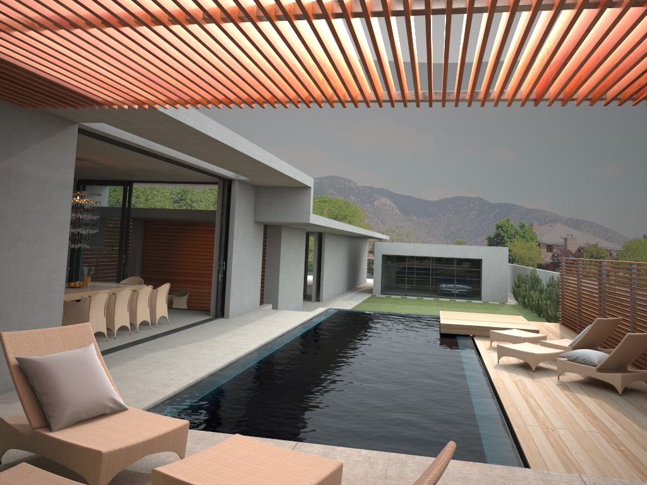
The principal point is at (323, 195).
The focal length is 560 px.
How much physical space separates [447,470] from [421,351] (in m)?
6.23

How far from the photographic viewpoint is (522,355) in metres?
8.74

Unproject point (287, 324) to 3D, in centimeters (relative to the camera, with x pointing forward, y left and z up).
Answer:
(1240, 79, -287)

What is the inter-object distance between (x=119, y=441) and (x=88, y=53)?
2.65 m

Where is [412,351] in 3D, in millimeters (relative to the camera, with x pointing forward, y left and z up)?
(9869, -1580, -2755)

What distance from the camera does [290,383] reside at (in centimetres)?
728

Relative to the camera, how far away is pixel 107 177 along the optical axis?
1420 centimetres

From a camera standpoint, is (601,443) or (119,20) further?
(601,443)

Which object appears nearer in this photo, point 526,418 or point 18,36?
point 18,36

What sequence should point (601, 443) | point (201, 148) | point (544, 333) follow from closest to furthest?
point (601, 443) → point (201, 148) → point (544, 333)

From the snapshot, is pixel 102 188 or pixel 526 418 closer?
pixel 526 418

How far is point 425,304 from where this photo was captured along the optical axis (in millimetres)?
25026

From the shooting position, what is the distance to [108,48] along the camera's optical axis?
393cm

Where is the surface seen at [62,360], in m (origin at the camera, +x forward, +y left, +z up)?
(3.80, 1.78, -1.13)

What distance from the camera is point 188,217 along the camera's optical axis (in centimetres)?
1497

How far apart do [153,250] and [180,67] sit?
15.1m

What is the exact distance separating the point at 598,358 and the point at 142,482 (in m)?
6.63

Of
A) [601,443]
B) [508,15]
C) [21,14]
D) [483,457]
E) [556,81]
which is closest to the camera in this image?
[508,15]

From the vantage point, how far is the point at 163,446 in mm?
3533

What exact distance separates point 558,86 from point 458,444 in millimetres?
3352

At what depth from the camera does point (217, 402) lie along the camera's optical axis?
20.5 ft

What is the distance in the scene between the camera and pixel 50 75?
178 inches

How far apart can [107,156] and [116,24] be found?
7546 mm
